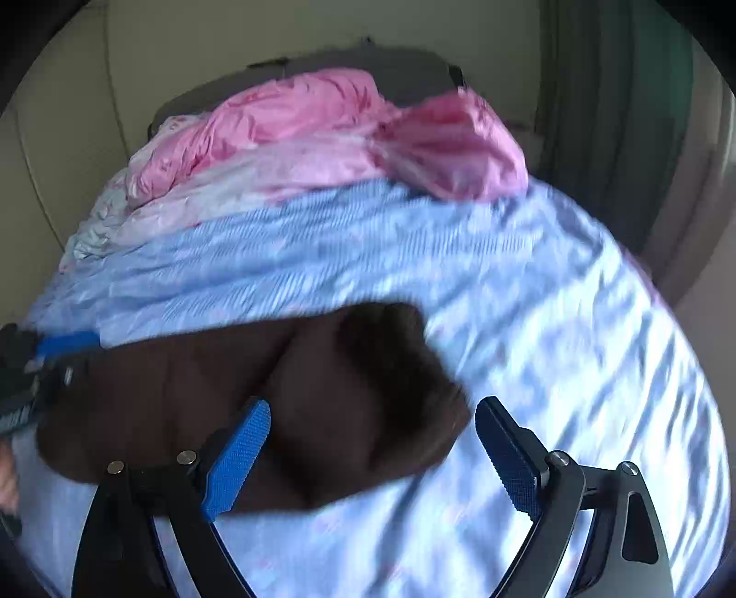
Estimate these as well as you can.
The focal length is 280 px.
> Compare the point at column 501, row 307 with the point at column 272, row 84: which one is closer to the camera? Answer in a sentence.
Looking at the point at column 501, row 307 and the point at column 272, row 84, the camera sits closer to the point at column 501, row 307.
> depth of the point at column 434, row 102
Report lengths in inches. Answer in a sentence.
The range from the camera to the point at column 434, row 102 is 18.4 inches.
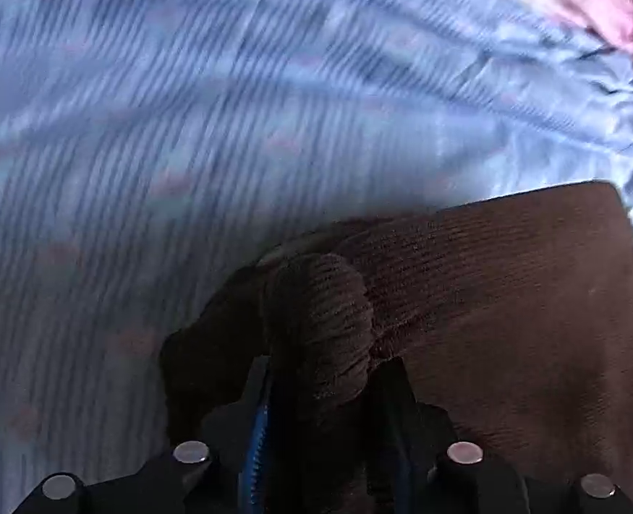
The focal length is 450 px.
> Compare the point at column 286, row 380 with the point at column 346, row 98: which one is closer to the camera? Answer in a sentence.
Looking at the point at column 286, row 380 and the point at column 346, row 98, the camera sits closer to the point at column 286, row 380.
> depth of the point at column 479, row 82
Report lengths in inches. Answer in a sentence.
The range from the camera to the point at column 479, row 82 is 12.0 inches.
